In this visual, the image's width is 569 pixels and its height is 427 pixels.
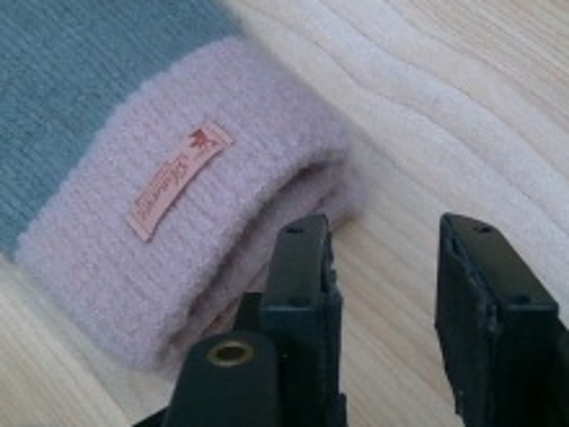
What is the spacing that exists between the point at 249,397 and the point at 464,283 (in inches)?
1.54

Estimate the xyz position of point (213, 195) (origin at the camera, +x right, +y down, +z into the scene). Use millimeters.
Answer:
(-16, -4, 131)

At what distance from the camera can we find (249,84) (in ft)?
0.472

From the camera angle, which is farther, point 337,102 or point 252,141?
point 337,102

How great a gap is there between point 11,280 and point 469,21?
6.46 inches

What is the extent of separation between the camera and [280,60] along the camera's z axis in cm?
18.4

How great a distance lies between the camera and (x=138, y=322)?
5.10 inches

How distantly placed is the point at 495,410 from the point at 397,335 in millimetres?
84

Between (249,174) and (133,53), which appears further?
(133,53)

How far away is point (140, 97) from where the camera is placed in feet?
0.483

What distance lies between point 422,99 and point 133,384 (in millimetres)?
121

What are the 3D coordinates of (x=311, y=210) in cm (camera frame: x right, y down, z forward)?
(0.7, -0.1, 14.5)

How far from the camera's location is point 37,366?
167mm

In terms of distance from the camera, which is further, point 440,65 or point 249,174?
point 440,65

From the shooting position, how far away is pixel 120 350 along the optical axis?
0.132 m

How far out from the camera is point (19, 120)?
169mm

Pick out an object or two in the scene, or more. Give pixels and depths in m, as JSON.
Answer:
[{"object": "small orange label", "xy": [179, 179], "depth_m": 0.135}]

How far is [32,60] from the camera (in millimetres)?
173
